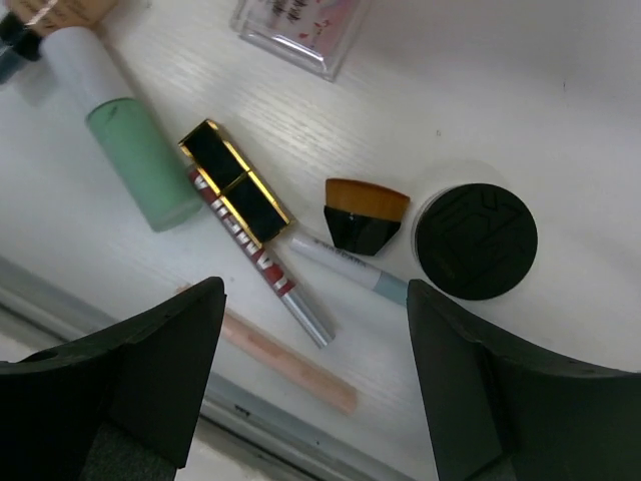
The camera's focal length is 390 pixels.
| the mint-green tube seen at <145, 160> length (cm) | 7.4 |
| the mint-green tube seen at <145, 160> measured width (cm) | 3.3 |
